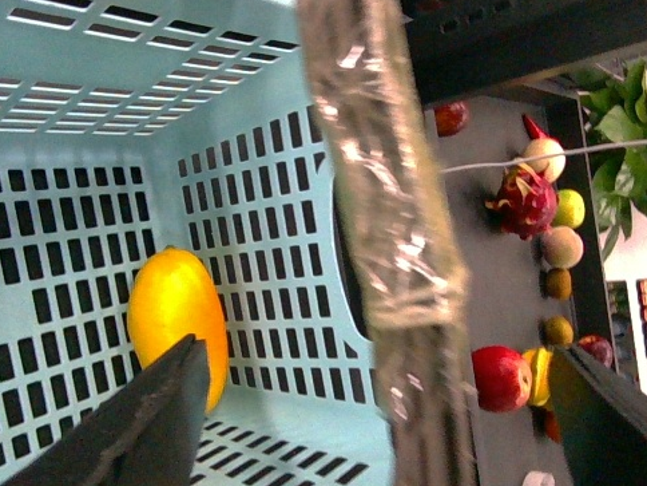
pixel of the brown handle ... (389,197)
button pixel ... not visible
